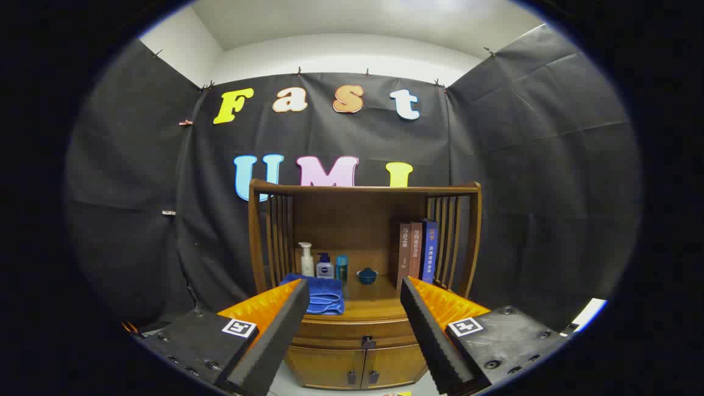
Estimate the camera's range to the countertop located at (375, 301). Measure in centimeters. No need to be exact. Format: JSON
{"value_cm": 53}
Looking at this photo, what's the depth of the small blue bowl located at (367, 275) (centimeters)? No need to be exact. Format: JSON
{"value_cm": 66}
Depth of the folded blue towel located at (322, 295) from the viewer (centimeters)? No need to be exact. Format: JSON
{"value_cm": 47}
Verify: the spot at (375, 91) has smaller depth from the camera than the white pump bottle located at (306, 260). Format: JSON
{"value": false}
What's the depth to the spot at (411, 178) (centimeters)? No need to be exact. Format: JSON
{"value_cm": 114}
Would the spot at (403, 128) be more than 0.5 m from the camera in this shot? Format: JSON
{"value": true}
